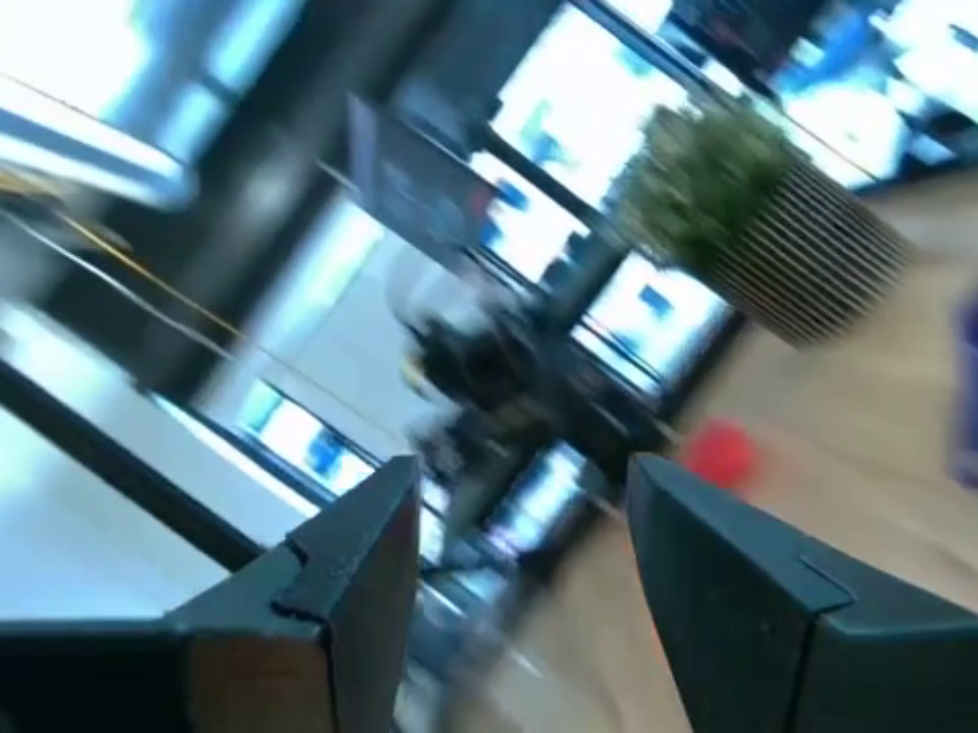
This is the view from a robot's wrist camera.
What would a ruler say the small potted plant is, lengthwise? -> 8.9 in.
i need the depth for the small potted plant -> 20.7 in.
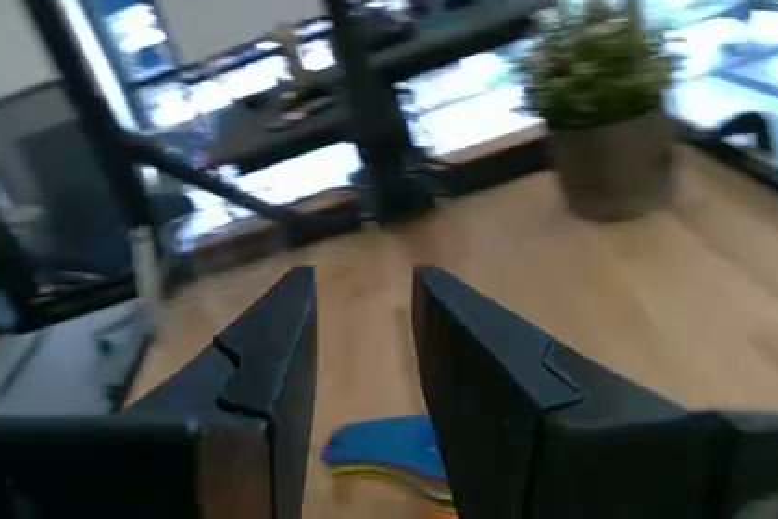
What would a ruler say the potted plant at <595, 67> is, lengthwise? -> 9.1 in.
i need the depth for the potted plant at <595, 67> -> 23.3 in.
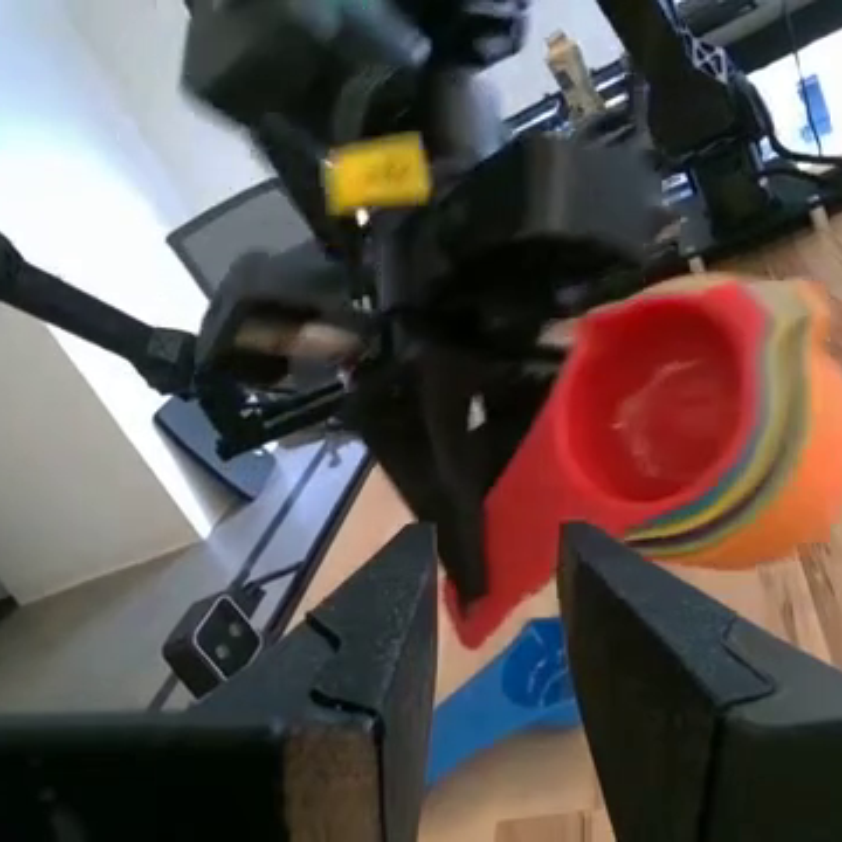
What would a ruler say the yellow tag is, lengthwise? -> 1.4 in.
i need the depth for the yellow tag -> 10.4 in.
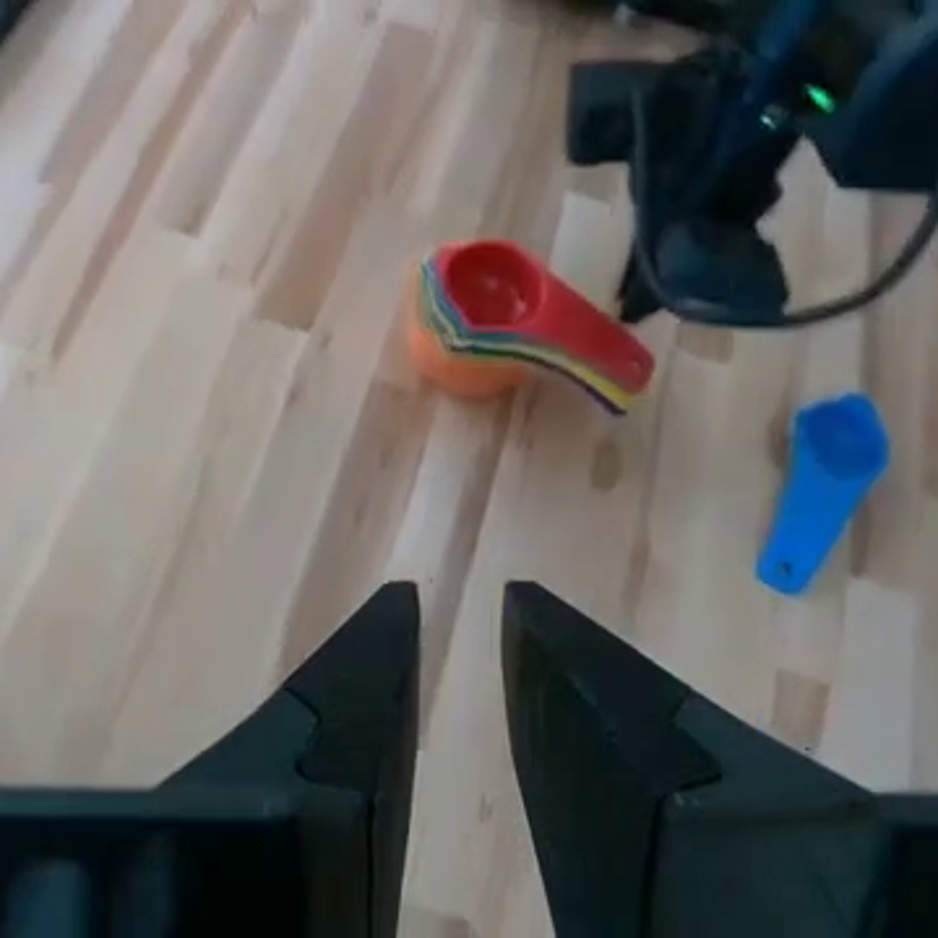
i need the depth for the blue cup -> 20.3 in.
